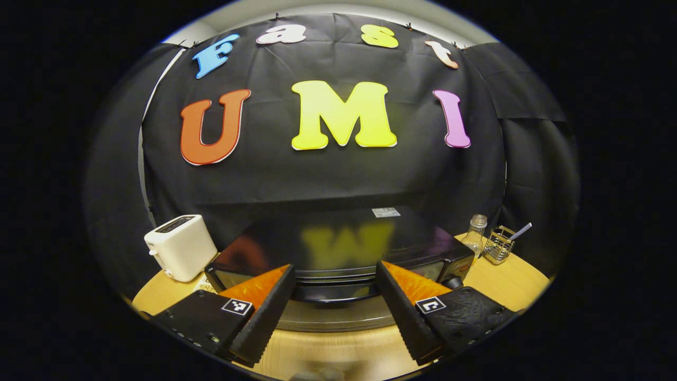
Out of point (x=381, y=191) and point (x=366, y=299), which one is the farther away?
Answer: Point (x=381, y=191).
Out of point (x=276, y=246) and point (x=448, y=122), which one is the farther away?
Answer: Point (x=448, y=122).
i need the depth for point (x=412, y=157)
Answer: 517 millimetres.
I need to know: is point (x=322, y=80) over 190 millimetres from the camera?
Answer: Yes.
Distance of point (x=245, y=224) from the lens?
Answer: 485 millimetres.
Calculate the distance from point (x=366, y=299) to point (x=381, y=191).
Answer: 434 millimetres.
